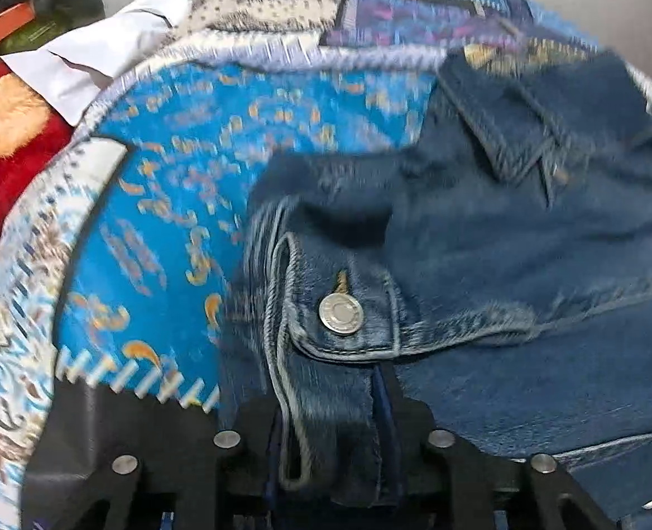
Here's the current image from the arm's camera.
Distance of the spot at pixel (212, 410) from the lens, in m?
0.132 m
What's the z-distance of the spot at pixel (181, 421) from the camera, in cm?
12.1 cm
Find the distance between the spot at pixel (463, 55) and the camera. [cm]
22.7 cm
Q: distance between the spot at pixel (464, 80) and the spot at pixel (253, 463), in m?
0.248 m
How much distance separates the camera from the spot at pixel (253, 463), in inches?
2.7 in
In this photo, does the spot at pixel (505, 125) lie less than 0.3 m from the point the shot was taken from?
Yes
